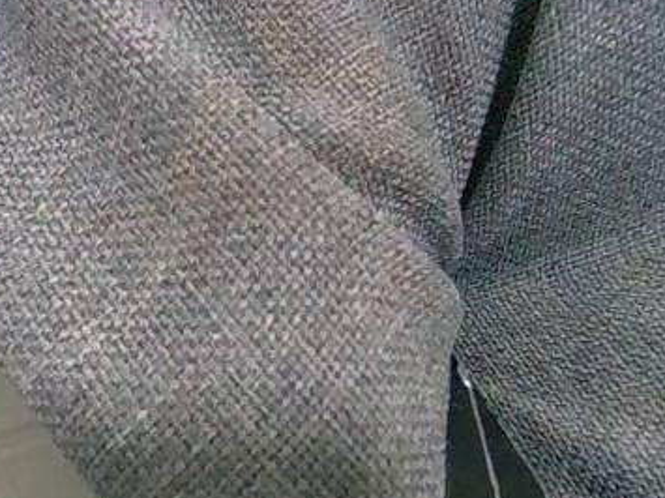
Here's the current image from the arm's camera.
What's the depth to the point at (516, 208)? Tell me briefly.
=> About 91 millimetres from the camera.
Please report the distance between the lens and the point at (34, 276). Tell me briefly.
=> Maybe 65 millimetres.
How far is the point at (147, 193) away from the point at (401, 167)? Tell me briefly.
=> Close to 23 millimetres.
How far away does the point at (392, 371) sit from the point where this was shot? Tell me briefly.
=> That's 62 millimetres.
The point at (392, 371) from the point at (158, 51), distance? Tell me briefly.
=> My estimate is 34 millimetres.
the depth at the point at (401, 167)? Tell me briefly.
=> It's about 71 millimetres away.
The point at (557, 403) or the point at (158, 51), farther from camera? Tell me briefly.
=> My answer is the point at (557, 403).
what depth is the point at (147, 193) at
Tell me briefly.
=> Depth: 65 millimetres.
